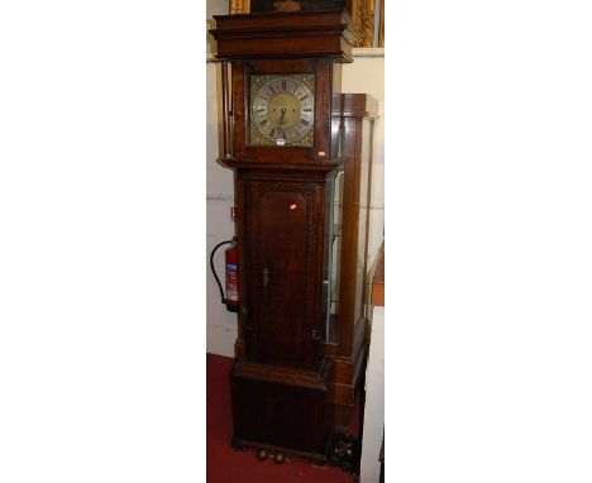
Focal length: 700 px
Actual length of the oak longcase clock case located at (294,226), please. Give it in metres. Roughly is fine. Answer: 1.9
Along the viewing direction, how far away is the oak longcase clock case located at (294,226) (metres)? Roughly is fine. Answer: 3.0
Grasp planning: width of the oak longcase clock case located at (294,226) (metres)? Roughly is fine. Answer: 0.6
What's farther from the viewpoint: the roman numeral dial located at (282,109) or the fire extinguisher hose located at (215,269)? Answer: fire extinguisher hose
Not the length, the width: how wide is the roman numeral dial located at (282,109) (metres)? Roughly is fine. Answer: 0.3
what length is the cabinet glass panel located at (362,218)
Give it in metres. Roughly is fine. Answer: 1.1
